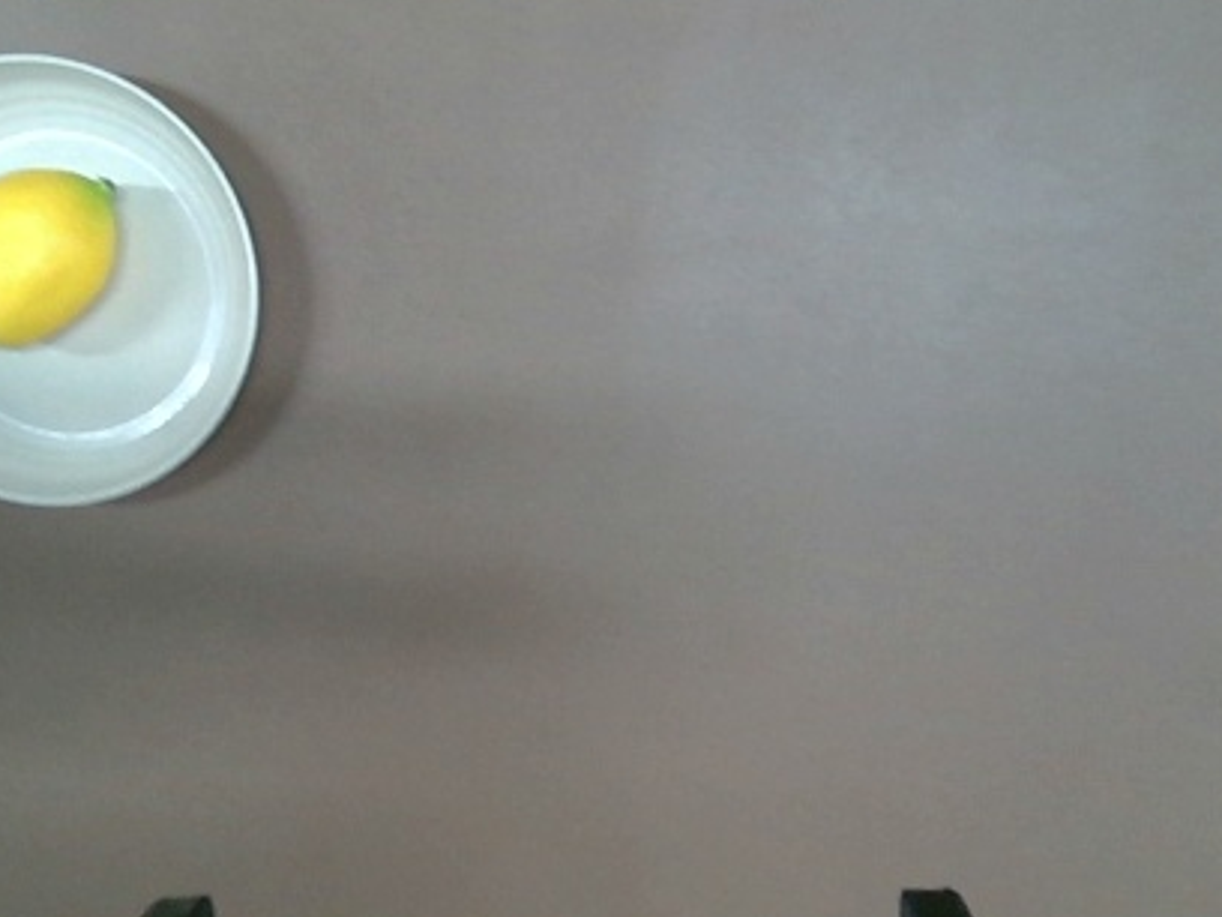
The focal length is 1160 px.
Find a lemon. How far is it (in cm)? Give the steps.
Location: (16, 259)
Edge pixels: (17, 172), (17, 346)
Size in pixels = 346 - 172 = 174 px
Real size ≈ 7.5 cm
Depth = focal length * real size / size in pixels = 1160 * 7.5 / 174 = 50.0 cm
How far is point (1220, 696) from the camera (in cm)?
55.0
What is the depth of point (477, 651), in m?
0.558
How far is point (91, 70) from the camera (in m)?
0.502
